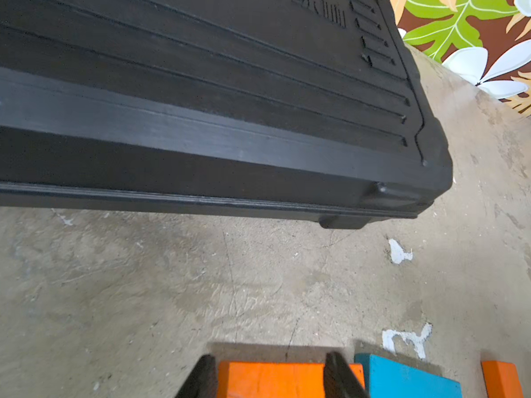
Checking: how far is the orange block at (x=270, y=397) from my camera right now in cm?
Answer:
About 15.1cm.
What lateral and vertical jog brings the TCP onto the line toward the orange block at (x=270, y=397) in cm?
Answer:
You'd go 0.3cm left and 6.3cm down.
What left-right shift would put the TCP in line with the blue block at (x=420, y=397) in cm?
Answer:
My estimate is 9.6cm right.
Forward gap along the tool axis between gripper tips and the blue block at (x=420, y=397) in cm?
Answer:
The blue block at (x=420, y=397): 5.9cm.
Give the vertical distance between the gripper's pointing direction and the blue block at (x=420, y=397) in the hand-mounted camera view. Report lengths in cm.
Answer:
Roughly 10.9cm down.
